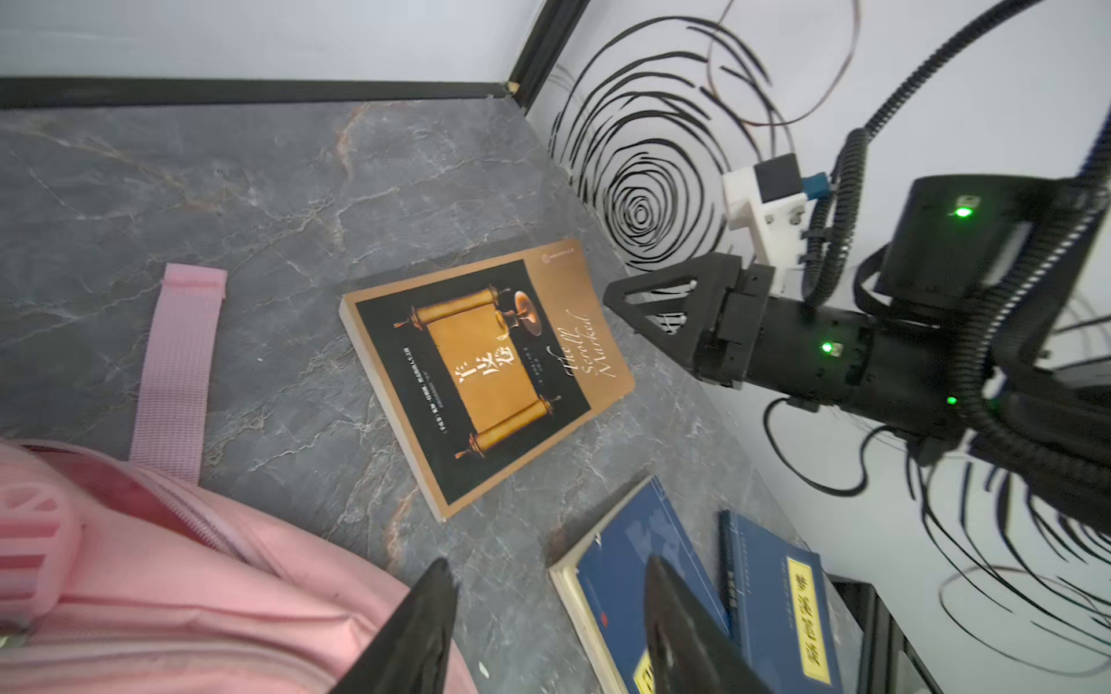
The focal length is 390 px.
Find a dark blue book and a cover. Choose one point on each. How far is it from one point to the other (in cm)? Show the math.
Dark blue book: pixel (599, 572), depth ≈ 26.6 cm
Cover: pixel (484, 343), depth ≈ 29.2 cm
Offset in the image plane ≈ 17.0 cm
Depth offset = 29.2 - 26.6 = 2.6 cm
Distance = √(offset in the image plane² + depth offset²) = √(17.0² + 2.6²) = 17.2 cm
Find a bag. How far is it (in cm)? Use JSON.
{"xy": [164, 589], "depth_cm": 14.1}
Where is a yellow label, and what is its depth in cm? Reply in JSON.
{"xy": [812, 646], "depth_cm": 35.7}
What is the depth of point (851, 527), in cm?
46.4
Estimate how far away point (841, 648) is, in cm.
40.7
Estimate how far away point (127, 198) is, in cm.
21.7
